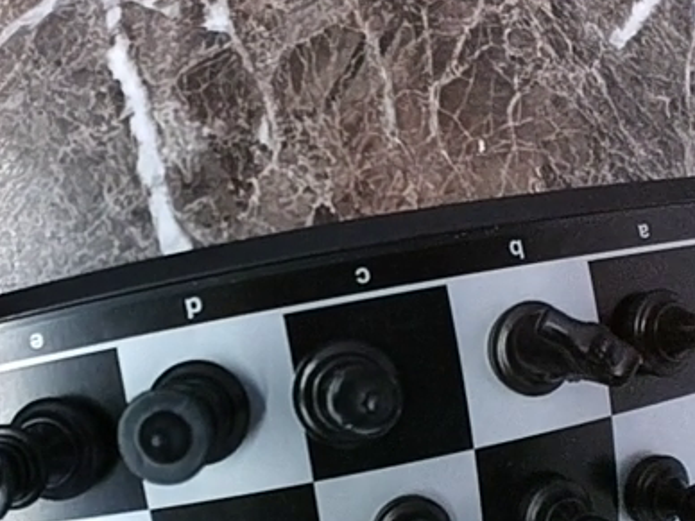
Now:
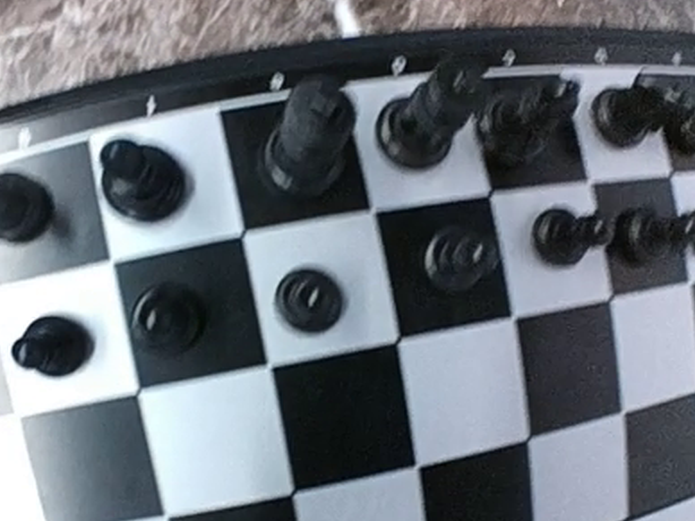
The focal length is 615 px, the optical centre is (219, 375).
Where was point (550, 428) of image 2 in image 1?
out of view
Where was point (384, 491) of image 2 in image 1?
out of view
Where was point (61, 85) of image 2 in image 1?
out of view
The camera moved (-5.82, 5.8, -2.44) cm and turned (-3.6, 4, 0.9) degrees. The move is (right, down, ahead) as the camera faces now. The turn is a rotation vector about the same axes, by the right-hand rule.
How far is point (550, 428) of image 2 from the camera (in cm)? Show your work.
Match in image 1: out of view, so can't triangulate
Estimated depth ≈ 14.6 cm
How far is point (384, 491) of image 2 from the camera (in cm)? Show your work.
Match in image 1: out of view, so can't triangulate
Estimated depth ≈ 14.8 cm
